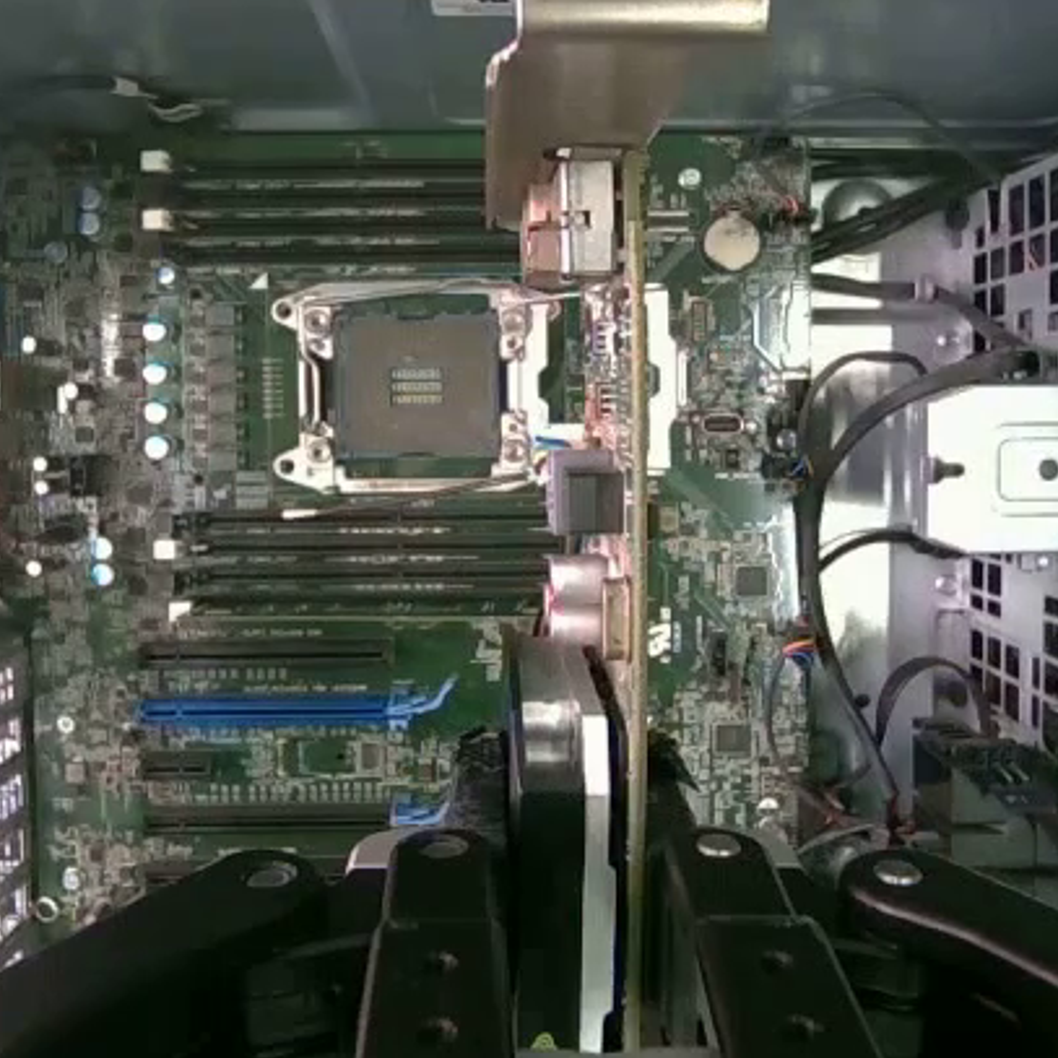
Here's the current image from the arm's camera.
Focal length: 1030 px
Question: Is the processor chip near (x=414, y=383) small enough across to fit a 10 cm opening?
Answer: Yes.

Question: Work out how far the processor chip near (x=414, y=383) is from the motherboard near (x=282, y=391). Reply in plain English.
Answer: distance from the processor chip near (x=414, y=383) to the motherboard near (x=282, y=391) is roughly 4.7 cm

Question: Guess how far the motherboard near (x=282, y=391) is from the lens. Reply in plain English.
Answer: In this image, the depth of the motherboard near (x=282, y=391) is roughly 36.3 cm.

